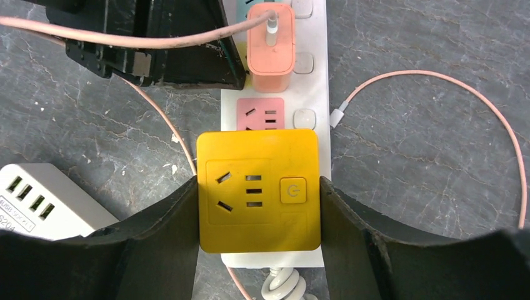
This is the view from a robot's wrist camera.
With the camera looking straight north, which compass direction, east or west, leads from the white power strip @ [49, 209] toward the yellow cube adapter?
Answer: East.
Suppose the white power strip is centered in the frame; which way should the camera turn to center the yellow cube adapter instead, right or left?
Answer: Right.
